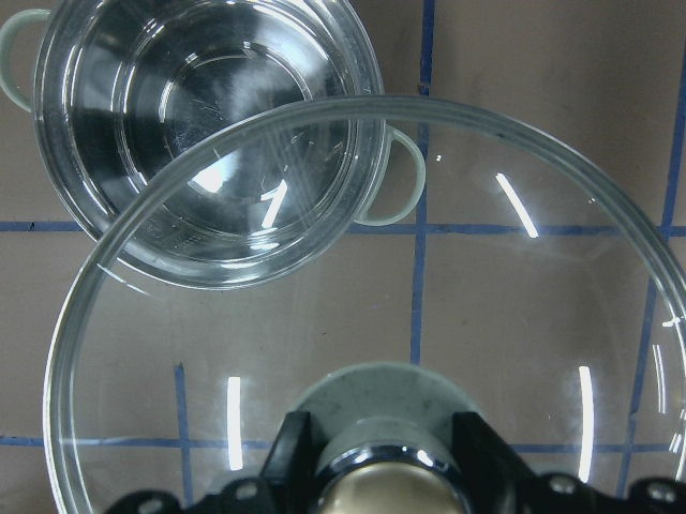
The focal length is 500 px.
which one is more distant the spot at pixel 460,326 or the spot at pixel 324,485 the spot at pixel 460,326
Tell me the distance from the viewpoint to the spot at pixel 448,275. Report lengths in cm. 49.5 centimetres
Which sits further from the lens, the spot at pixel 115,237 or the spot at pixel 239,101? the spot at pixel 239,101
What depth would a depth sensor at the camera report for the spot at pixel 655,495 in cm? 10.1 centimetres
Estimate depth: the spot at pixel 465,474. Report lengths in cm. 14.1 centimetres
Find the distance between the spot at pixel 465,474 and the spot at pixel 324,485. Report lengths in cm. 4.3 centimetres
